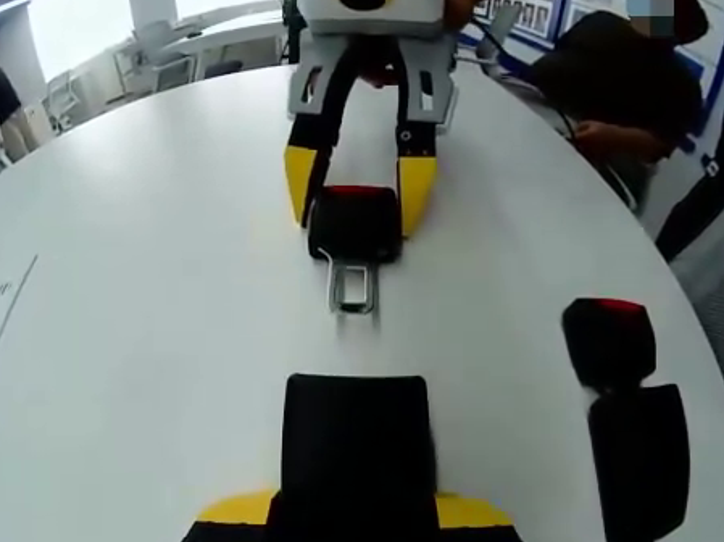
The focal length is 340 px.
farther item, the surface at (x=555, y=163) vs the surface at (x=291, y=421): The surface at (x=555, y=163).
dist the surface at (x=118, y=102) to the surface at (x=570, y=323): 491 centimeters.
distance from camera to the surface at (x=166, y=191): 25 centimeters.
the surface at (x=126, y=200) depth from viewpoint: 25 centimeters.
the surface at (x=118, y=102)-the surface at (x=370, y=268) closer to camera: The surface at (x=370, y=268).
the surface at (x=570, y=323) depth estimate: 15 centimeters.
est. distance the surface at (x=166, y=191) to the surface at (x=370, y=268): 19 centimeters.
